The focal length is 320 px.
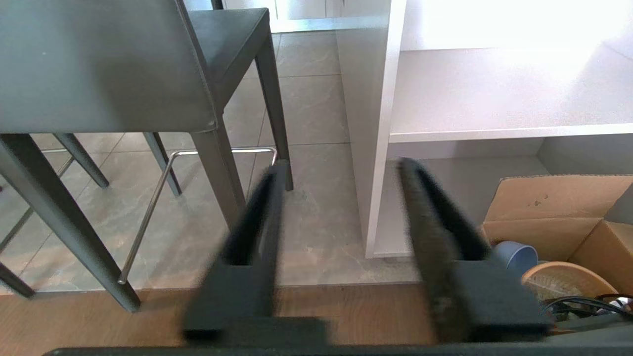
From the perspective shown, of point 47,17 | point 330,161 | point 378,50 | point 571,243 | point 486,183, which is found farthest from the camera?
point 330,161

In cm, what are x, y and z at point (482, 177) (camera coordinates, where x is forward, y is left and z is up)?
(87.6, -45.4, 0.8)

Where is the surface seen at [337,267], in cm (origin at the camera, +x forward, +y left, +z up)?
(83.3, -4.9, -22.8)

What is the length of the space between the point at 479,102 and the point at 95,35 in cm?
55.6

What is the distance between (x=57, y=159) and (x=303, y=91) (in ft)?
3.460

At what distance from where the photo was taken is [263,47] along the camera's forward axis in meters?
0.709

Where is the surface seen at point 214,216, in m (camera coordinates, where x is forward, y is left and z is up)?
(0.980, 0.323, -0.112)

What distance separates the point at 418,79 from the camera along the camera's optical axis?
23.96 inches

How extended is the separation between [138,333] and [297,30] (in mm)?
1899

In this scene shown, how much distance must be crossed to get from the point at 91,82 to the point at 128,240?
701 millimetres

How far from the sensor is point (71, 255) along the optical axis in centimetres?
89.9

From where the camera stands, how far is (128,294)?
2.411 ft

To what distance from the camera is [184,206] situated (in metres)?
1.016

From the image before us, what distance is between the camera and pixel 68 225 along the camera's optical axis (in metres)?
0.570

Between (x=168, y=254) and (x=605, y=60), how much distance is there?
1.130 m

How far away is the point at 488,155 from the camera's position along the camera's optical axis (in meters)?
0.936

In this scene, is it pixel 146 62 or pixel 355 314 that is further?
pixel 355 314

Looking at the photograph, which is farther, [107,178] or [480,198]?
[107,178]

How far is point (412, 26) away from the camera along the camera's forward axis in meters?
0.683

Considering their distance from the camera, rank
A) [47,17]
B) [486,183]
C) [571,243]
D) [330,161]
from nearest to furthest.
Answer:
[47,17] → [571,243] → [486,183] → [330,161]

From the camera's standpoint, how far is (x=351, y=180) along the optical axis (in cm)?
105.9

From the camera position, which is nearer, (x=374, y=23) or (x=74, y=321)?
(x=374, y=23)

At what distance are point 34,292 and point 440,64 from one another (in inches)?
44.81
